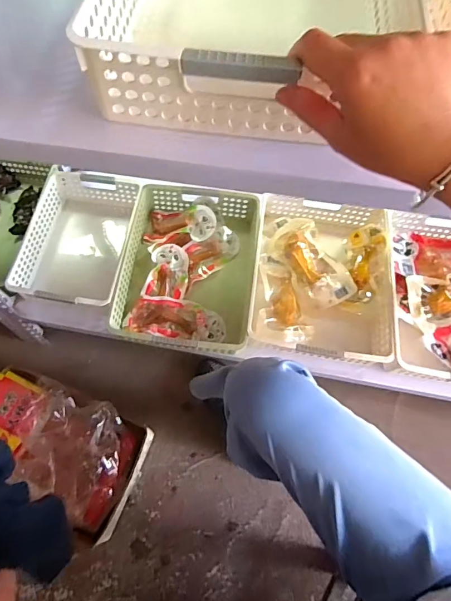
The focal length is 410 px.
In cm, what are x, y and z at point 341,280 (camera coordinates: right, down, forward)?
(22.5, -4.7, 84.3)

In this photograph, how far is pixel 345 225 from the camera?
927 mm

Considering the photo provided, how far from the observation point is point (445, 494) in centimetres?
51.7

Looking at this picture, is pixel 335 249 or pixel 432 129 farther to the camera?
pixel 335 249

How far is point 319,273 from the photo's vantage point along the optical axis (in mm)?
857

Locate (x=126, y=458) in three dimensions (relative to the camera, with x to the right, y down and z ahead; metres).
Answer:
(-0.196, 0.299, 0.806)

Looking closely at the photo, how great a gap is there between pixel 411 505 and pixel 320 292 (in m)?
0.433

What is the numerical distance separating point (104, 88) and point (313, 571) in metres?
0.906

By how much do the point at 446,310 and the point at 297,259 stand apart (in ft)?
0.985

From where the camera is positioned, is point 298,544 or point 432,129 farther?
point 298,544

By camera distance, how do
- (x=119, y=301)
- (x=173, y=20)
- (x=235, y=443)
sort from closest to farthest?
(x=173, y=20) → (x=235, y=443) → (x=119, y=301)

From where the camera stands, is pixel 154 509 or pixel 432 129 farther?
pixel 154 509

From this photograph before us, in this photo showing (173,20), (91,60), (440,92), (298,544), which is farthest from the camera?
(298,544)

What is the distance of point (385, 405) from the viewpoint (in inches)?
38.32

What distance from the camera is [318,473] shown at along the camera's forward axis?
0.470m

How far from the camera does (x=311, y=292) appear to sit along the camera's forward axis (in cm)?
84.1

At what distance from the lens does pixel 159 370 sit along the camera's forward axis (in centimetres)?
96.9

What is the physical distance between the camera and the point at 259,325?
0.802 m

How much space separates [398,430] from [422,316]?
288 millimetres

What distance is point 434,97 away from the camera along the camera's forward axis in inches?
9.20

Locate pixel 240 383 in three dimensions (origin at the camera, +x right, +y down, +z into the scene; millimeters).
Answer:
(15, 97, 512)

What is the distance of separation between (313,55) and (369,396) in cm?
84.5

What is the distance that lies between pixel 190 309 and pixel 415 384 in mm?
450
